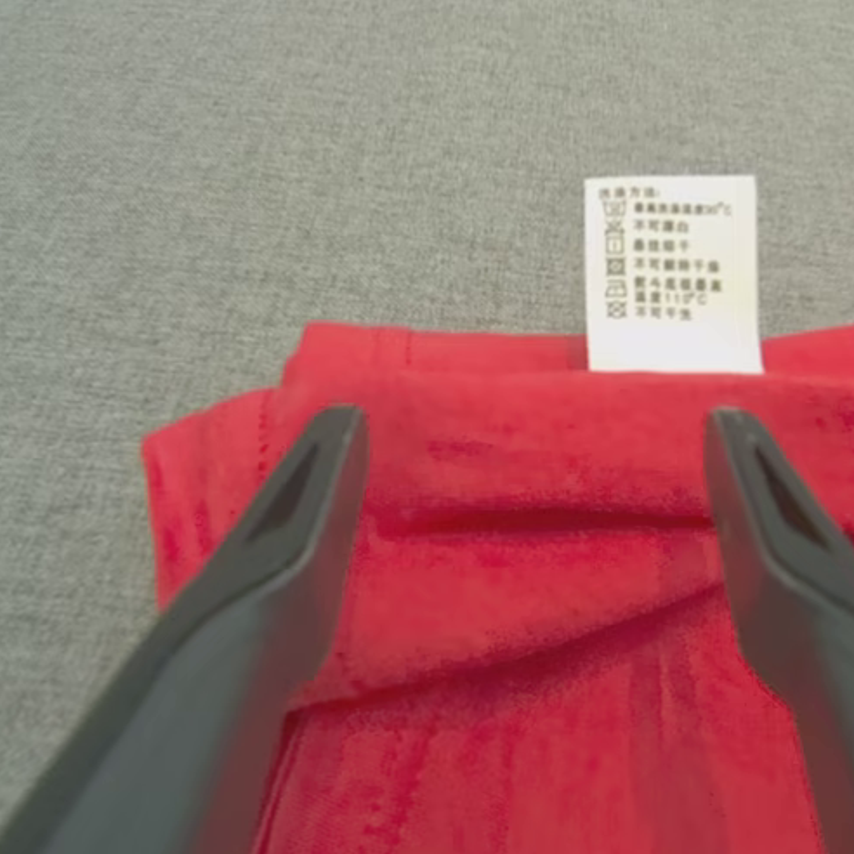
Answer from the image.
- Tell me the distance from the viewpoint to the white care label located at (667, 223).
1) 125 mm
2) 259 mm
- 1
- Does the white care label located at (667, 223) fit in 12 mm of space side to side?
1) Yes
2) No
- 2
